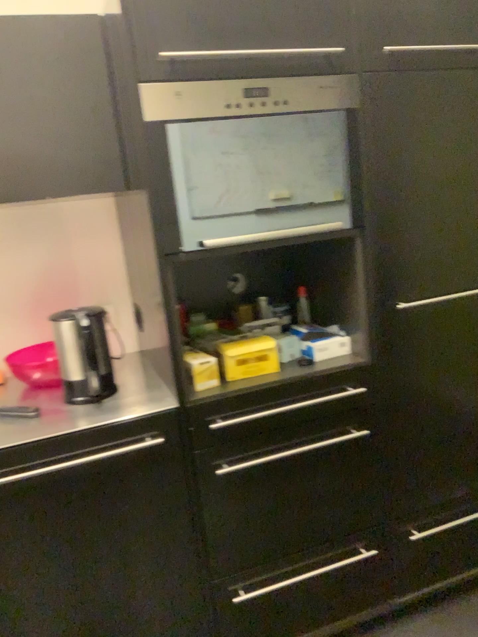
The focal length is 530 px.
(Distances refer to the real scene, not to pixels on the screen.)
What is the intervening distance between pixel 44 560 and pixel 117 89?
120 centimetres

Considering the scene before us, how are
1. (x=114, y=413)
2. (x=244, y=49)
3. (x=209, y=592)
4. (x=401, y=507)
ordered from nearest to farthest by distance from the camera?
(x=244, y=49)
(x=114, y=413)
(x=209, y=592)
(x=401, y=507)

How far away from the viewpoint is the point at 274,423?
4.70 ft

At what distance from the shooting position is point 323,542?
1.57 meters

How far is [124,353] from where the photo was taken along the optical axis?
5.94ft

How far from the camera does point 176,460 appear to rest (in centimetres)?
136

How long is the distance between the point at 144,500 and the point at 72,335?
47 cm

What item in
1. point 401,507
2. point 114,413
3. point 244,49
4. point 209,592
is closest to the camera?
point 244,49

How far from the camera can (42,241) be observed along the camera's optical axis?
173cm

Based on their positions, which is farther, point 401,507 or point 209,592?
point 401,507

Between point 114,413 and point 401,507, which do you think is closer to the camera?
point 114,413

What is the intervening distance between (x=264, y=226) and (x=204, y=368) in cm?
40

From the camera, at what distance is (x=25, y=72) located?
133 cm

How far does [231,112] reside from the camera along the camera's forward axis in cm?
126

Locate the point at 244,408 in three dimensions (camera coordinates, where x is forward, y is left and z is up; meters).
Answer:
(1.39, -0.02, -0.25)

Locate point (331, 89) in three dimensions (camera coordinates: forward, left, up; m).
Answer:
(1.35, -0.24, 0.56)

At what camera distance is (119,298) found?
1.84 meters

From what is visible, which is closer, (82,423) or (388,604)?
(82,423)

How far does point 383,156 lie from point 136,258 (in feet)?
2.55

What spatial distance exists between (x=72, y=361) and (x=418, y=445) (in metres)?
1.05

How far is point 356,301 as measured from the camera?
5.11 feet

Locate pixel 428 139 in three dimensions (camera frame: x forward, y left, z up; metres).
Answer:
(1.44, -0.51, 0.46)

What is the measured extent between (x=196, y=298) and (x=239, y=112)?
0.76 meters
